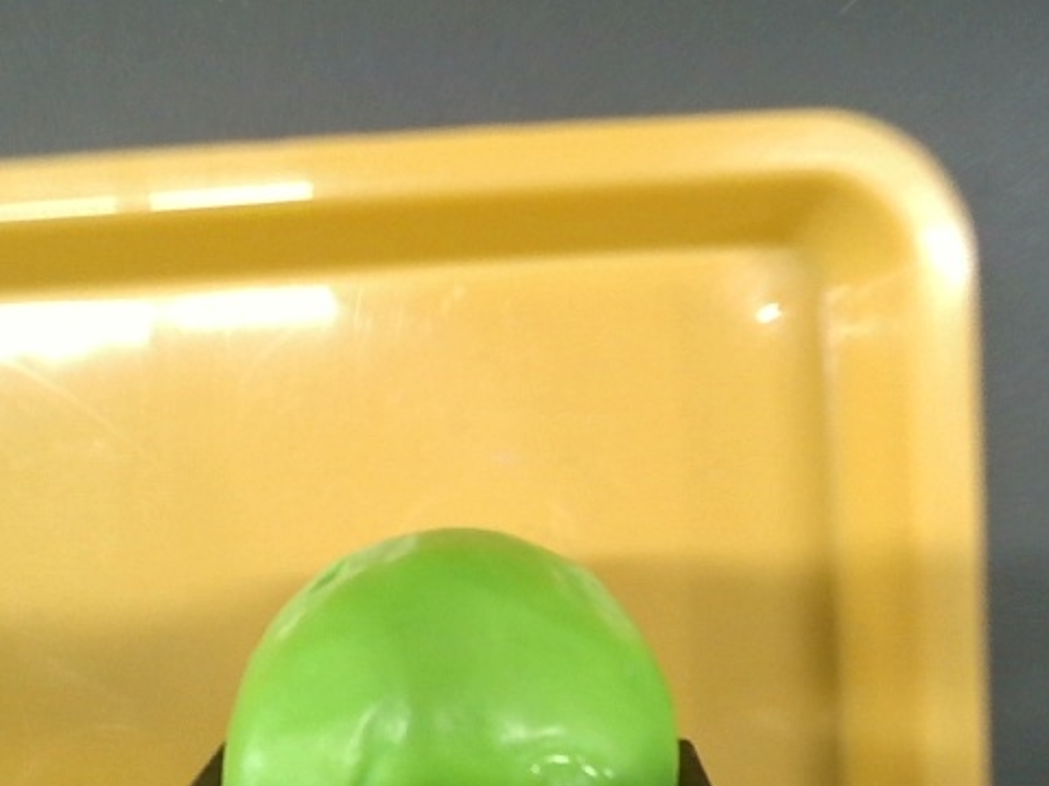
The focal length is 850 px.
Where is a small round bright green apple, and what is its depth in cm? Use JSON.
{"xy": [453, 763], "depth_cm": 11.6}
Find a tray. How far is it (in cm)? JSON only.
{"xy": [112, 391], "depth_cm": 22.3}
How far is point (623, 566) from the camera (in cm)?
22.4
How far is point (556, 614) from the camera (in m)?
0.130
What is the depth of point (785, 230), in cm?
21.3
